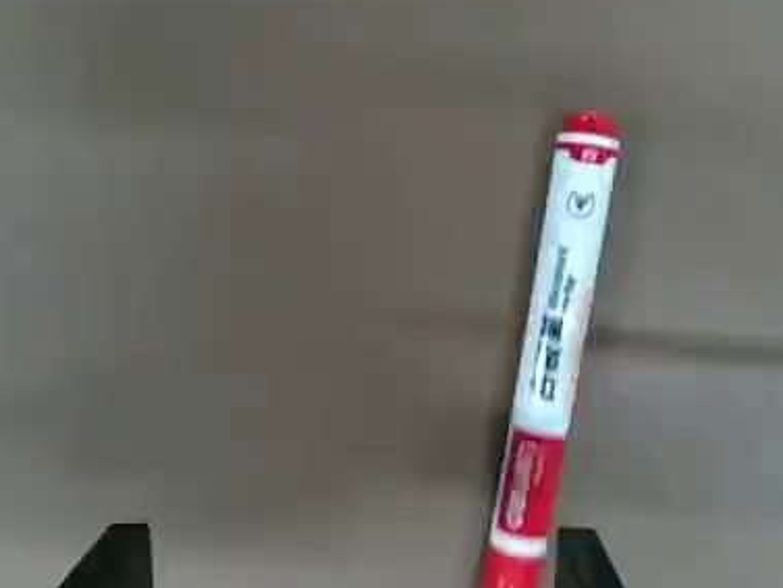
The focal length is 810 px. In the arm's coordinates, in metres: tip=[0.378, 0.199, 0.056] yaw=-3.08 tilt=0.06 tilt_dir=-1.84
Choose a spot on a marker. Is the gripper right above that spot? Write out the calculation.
Marker: at (588, 148)
Going straight down, the gripper lands at: (368, 460)
Error right in the image ≈ 0.053 m
Error up in the image ≈ 0.080 m
Image right, in the arm's axes = (cos(yaw), sin(yaw)) = (cos(-3.08), sin(-3.08)) = (-0.998, -0.062)
Image up, in the arm's axes = (-sin(yaw), cos(yaw)) = (0.062, -0.998)
Move = error right * image right + error up * image up = 0.053 * (-0.998, -0.062) + 0.080 * (0.062, -0.998) = (-0.048, -0.083) m
Goal = tip + move = (0.378, 0.199) + (-0.048, -0.083) = (0.330, 0.116) m
Length of the move = sqrt((-0.048)^2 + (-0.083)^2) = 0.096 m
Lined up (within 0.02 m)? 0.096 >= 0.02, so no
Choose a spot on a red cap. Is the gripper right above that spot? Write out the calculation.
Red cap: at (509, 584)
Going straight down, the gripper lands at: (368, 460)
Error right in the image ≈ 0.036 m
Error up in the image ≈ -0.029 m
Image right, in the arm's axes = (cos(yaw), sin(yaw)) = (cos(-3.08), sin(-3.08)) = (-0.998, -0.062)
Image up, in the arm's axes = (-sin(yaw), cos(yaw)) = (0.062, -0.998)
Move = error right * image right + error up * image up = 0.036 * (-0.998, -0.062) + (-0.029) * (0.062, -0.998) = (-0.038, 0.027) m
Goal = tip + move = (0.378, 0.199) + (-0.038, 0.027) = (0.340, 0.226) m
Length of the move = sqrt((-0.038)^2 + 0.027^2) = 0.047 m
Lined up (within 0.02 m)? 0.047 >= 0.02, so no
